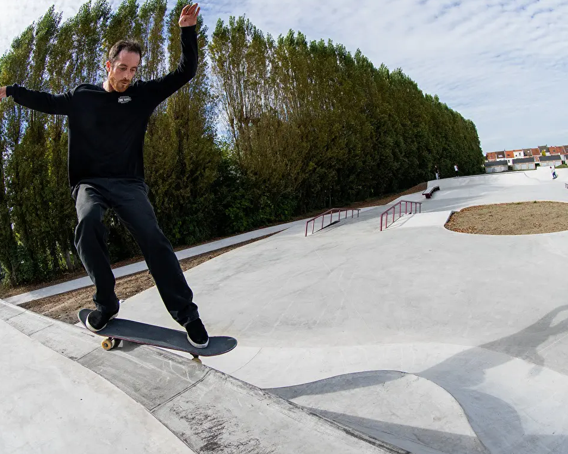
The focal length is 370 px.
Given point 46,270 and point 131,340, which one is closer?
point 131,340

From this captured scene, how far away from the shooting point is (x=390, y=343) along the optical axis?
413 centimetres

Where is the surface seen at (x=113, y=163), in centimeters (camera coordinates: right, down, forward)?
(-103, -39, 224)

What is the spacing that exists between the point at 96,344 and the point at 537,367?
3782 mm

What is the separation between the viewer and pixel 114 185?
2.19m

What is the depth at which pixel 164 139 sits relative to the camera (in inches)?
475

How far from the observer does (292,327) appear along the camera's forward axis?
4.85m

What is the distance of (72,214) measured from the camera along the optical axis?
10346 millimetres

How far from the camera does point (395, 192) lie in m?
24.5

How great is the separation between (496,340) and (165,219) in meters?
10.8

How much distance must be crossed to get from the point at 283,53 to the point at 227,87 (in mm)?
3819

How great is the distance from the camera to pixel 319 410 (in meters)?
2.69

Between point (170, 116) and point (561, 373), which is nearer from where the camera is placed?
point (561, 373)

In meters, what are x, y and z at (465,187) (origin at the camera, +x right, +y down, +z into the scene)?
(10.42, -2.27, 21.18)

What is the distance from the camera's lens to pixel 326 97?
19079 millimetres

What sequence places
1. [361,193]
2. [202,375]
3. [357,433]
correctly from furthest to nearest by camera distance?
[361,193] → [202,375] → [357,433]

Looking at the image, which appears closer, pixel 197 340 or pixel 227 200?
pixel 197 340

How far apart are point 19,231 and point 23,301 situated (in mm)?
2718

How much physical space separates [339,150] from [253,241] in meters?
8.66

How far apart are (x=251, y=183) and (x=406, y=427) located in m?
13.1

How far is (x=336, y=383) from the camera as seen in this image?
121 inches

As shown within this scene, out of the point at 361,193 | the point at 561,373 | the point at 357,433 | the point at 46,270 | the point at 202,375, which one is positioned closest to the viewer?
the point at 357,433

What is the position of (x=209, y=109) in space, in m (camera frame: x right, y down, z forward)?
(-2.78, -4.41, 13.89)
